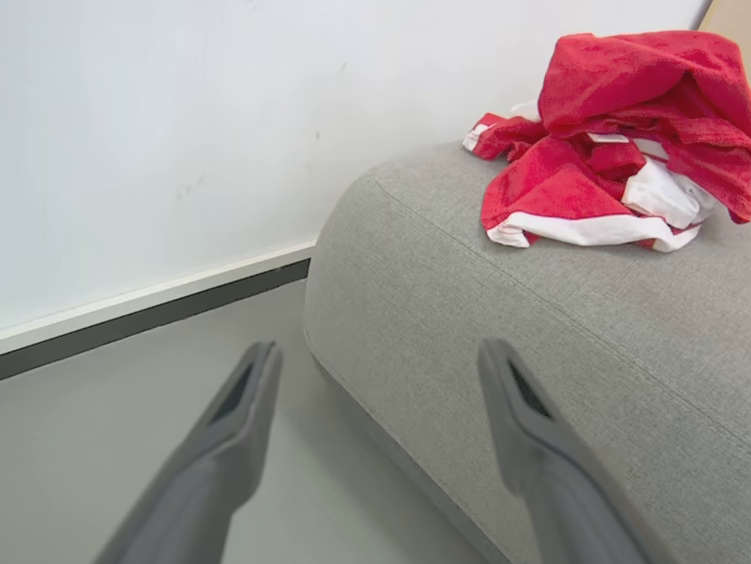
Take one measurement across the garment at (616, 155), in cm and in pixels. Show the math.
True size: about 16.3 cm
Edges: (616, 36), (616, 242)
Size in pixels = 242 - 36 = 206 px
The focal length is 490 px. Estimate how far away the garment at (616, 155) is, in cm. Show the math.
Distance = focal length * true size / size in pixels = 490 * 16.3 / 206 = 38.8 cm
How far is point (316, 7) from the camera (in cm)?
58.9
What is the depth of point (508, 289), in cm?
38.7
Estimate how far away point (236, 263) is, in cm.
75.0
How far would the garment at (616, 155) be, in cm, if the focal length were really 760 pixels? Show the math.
Distance = focal length * true size / size in pixels = 760 * 16.3 / 206 = 60.1 cm
